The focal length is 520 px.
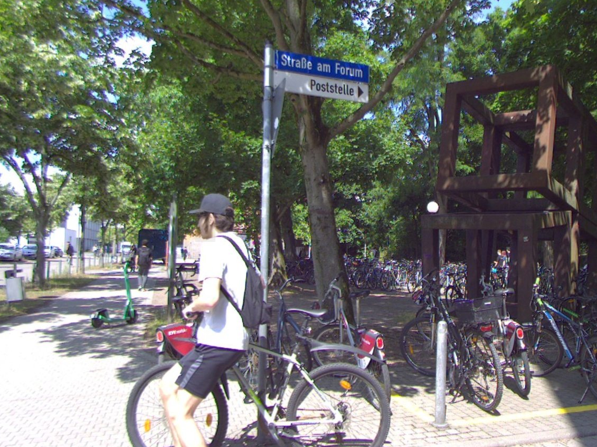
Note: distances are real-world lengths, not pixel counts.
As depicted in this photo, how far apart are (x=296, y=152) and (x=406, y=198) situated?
29.7 m

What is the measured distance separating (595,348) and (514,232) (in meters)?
3.98

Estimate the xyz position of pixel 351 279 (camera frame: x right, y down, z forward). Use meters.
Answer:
(2.12, 2.12, 20.39)

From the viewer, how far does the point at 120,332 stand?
9497mm

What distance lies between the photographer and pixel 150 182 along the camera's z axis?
30.4 m

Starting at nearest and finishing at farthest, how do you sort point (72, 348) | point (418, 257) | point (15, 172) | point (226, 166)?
point (72, 348)
point (418, 257)
point (226, 166)
point (15, 172)

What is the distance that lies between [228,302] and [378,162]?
13.1 m

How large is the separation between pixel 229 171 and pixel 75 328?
9.82 meters

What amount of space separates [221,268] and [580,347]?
3.73 m

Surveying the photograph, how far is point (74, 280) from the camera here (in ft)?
74.1

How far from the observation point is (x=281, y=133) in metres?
14.2

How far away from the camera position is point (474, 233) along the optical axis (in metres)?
11.3

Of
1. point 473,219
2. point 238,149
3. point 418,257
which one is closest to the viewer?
point 473,219

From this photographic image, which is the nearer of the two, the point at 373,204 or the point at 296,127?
the point at 296,127

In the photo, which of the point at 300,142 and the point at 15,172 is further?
the point at 15,172

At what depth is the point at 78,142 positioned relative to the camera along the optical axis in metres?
17.6

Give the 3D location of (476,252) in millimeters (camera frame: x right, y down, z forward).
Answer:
(4154, 647, 11710)

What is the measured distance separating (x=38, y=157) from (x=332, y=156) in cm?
983

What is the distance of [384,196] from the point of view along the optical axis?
36559 millimetres

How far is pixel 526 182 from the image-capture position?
9.02 meters

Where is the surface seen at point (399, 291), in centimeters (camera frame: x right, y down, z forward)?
(375, 242, 1880)

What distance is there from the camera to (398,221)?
142 ft
